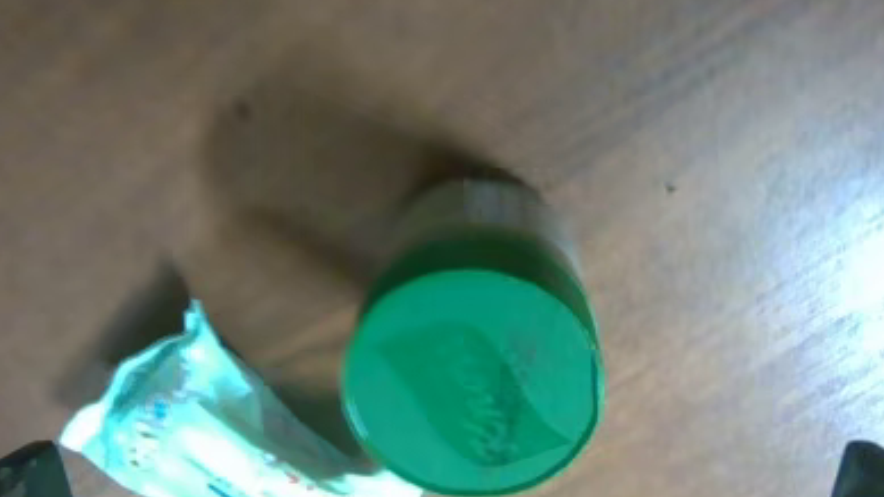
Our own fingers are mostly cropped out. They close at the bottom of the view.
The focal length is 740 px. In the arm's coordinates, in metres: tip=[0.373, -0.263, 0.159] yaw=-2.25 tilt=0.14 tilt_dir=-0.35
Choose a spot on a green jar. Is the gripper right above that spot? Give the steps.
Green jar: pixel (471, 368)
Spot straight below the gripper: (475, 244)
Offset right in the picture ≈ 0.000 m
Offset up in the picture ≈ -0.028 m
Picture right, in the arm's axes = (cos(yaw), sin(yaw)) = (cos(-2.25), sin(-2.25)) = (-0.628, -0.778)
Picture up, in the arm's axes = (-sin(yaw), cos(yaw)) = (0.778, -0.628)
Move = offset right · picture right + offset up · picture up = 0.000 · (-0.628, -0.778) + (-0.028) · (0.778, -0.628) = (-0.022, 0.018) m
Goal = tip + move = (0.373, -0.263) + (-0.022, 0.018) = (0.351, -0.245) m
Length of the move = √((-0.022)² + 0.018²) = 0.028 m
Lined up (within 0.02 m)? 0.028 ≥ 0.02, so no
